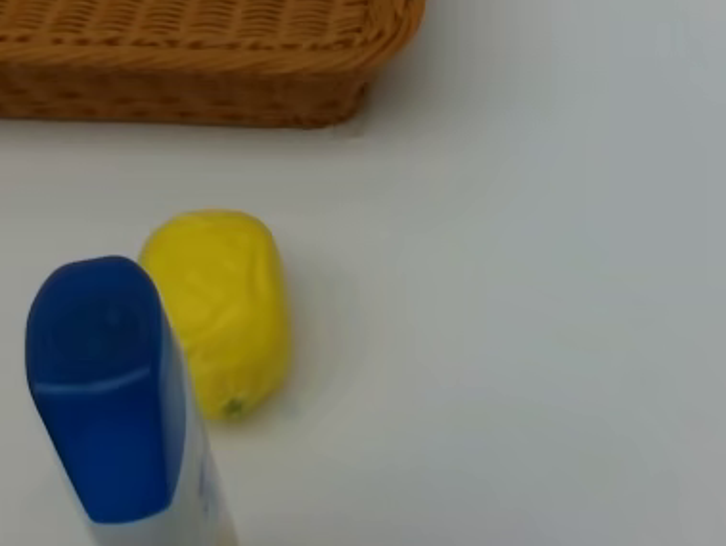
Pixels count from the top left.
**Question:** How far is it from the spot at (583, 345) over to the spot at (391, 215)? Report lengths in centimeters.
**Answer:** 11

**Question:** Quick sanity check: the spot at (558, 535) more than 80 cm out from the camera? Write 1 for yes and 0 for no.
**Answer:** 0

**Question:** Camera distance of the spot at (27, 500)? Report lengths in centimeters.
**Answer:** 43

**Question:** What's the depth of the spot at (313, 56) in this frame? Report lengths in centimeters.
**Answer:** 49

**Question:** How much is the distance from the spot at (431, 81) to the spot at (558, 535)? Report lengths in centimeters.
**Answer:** 25

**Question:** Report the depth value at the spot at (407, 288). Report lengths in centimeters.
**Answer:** 49

